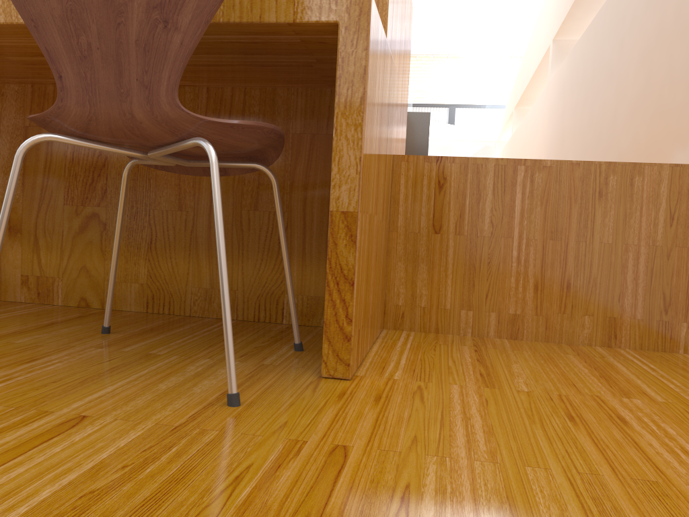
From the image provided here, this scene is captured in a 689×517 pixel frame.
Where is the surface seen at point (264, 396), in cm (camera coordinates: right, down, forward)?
(-11, 19, 84)

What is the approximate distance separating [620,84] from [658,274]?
1.10 m

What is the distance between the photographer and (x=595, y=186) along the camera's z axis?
133 centimetres

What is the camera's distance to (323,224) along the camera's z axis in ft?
4.60

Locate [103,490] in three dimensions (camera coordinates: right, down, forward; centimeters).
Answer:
(-22, 21, 53)

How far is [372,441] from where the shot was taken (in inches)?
27.1

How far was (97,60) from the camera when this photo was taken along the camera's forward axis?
2.72 feet

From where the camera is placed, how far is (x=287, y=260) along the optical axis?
3.68 ft

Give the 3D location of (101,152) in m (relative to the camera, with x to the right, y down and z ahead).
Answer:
(-0.60, -0.26, 1.49)

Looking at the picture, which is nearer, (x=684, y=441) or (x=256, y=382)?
(x=684, y=441)

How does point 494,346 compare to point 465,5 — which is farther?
point 465,5

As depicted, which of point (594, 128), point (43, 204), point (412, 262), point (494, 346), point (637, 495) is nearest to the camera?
point (637, 495)

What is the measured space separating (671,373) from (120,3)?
1116 mm

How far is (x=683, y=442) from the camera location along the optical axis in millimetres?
740

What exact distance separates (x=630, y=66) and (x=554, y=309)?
1140mm

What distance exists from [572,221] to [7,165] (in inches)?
55.1

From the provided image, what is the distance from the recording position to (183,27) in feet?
2.64

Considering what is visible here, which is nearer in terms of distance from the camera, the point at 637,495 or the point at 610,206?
the point at 637,495

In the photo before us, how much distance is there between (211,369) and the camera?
3.19 feet

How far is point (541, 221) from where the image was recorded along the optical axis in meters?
1.36

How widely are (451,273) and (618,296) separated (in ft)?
1.21

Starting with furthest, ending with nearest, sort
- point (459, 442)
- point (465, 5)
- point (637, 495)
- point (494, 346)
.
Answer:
point (465, 5), point (494, 346), point (459, 442), point (637, 495)

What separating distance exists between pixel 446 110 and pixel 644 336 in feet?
24.7
